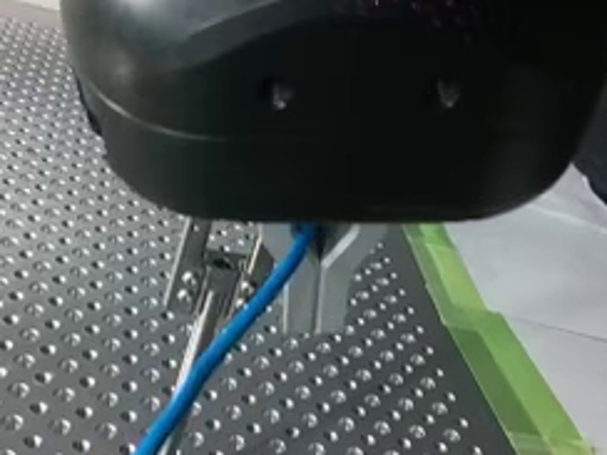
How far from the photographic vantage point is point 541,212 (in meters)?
0.756

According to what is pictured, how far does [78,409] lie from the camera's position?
1.093ft

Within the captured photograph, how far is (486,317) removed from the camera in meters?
0.516

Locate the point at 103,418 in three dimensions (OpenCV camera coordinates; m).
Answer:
(-0.090, 0.086, 0.332)

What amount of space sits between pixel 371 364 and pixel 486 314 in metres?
0.122

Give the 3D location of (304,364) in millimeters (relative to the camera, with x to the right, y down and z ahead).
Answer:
(1, 75, 411)

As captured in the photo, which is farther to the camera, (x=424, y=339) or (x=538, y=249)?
(x=538, y=249)

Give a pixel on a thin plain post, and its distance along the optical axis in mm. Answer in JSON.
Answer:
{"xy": [205, 321], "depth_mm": 248}

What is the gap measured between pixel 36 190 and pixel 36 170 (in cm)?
2.6

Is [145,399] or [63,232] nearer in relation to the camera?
[145,399]

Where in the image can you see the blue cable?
(195, 381)

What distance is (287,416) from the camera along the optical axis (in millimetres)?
370

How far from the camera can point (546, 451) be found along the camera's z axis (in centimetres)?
40.9

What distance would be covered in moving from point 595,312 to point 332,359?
259 mm

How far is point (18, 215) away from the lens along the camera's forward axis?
0.453 m

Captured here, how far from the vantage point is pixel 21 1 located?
0.843m

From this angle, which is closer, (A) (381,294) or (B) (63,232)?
(B) (63,232)

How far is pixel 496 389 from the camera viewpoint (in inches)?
17.55

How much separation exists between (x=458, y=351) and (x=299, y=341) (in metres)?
0.106
